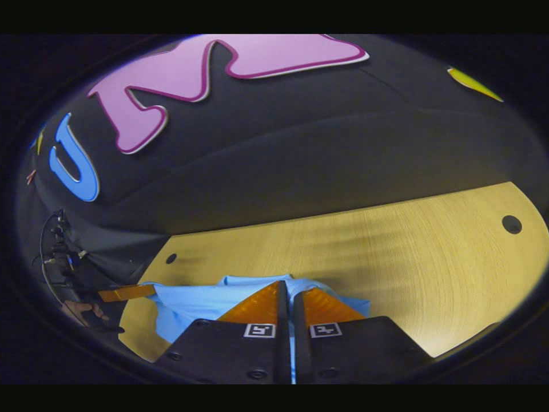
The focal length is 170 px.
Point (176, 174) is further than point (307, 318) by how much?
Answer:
20.4 cm
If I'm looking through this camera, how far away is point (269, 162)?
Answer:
24.8 cm
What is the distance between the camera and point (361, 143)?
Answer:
19.7 cm
